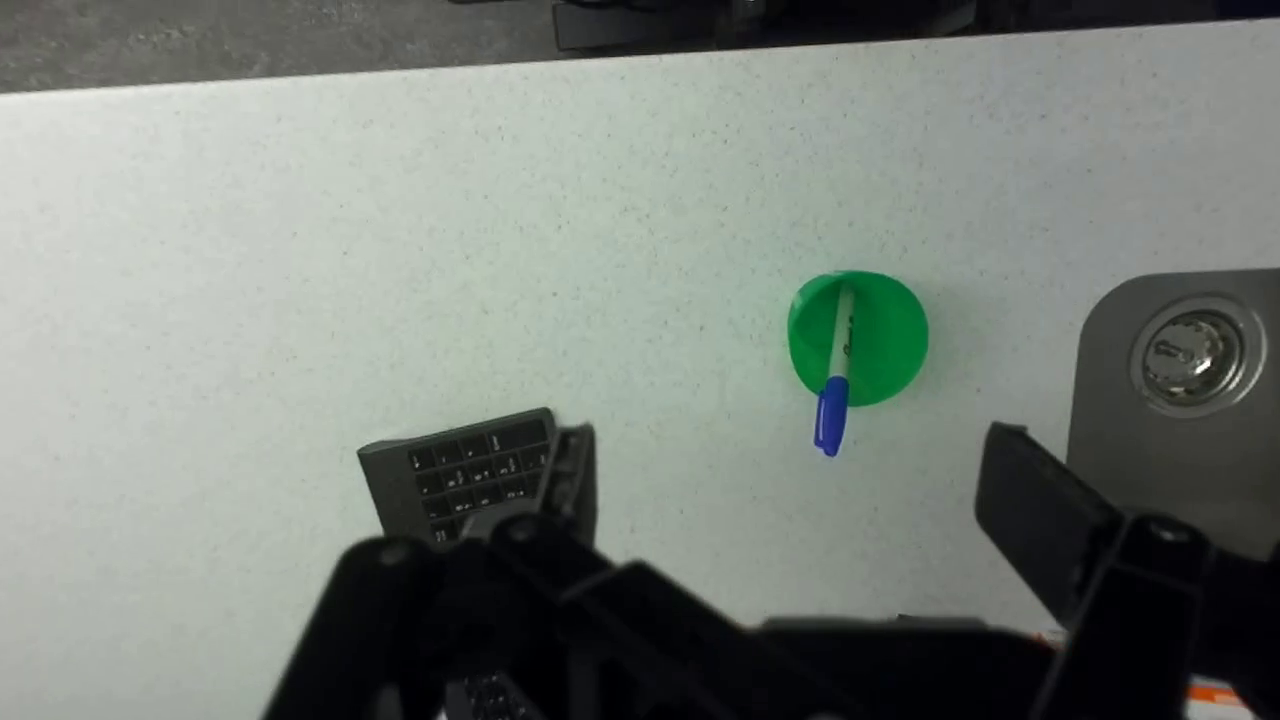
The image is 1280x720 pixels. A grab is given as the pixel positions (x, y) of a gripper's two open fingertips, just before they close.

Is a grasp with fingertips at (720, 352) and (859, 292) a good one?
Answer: No

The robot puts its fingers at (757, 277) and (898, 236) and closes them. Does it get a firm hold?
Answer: No

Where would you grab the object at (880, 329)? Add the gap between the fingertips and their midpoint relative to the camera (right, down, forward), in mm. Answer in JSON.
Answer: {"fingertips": [[779, 354], [932, 349]], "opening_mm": 88, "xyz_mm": [124, -6, 426]}

